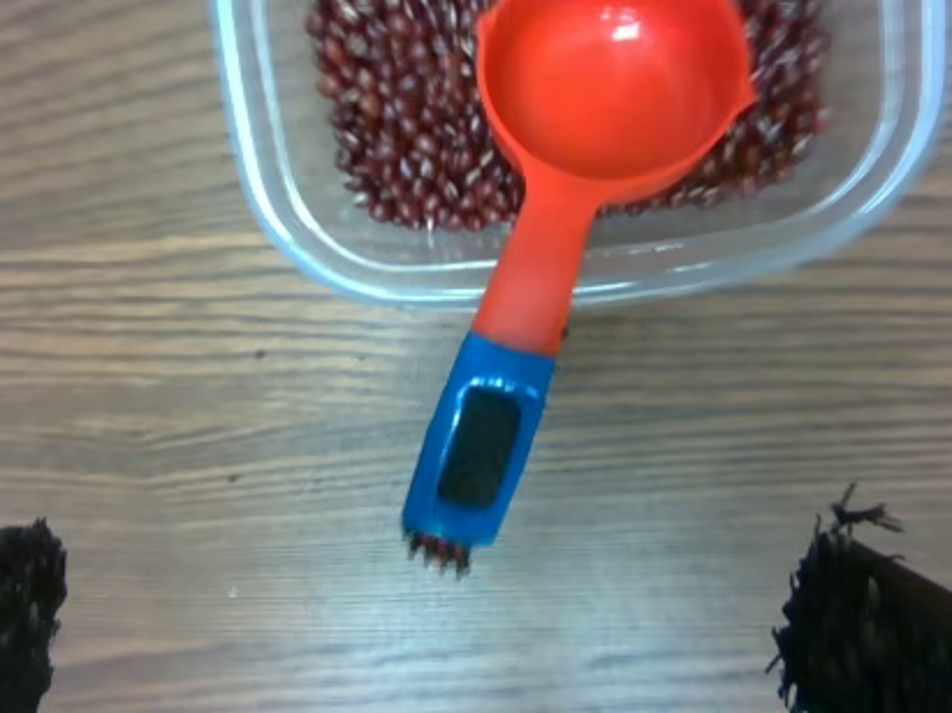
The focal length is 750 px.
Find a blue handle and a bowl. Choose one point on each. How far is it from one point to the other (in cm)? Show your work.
Blue handle: at (506, 373), depth ≈ 17.0 cm
Bowl: at (682, 251), depth ≈ 17.9 cm
Gap across the image ≈ 5.1 cm
Depth gap = 17.9 - 17.0 = 0.9 cm
Total distance = √(gap across the image² + depth gap²) = √(5.1² + 0.9²) = 5.2 cm
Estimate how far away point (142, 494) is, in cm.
29.5
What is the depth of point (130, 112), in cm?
26.6
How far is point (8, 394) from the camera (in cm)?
29.7
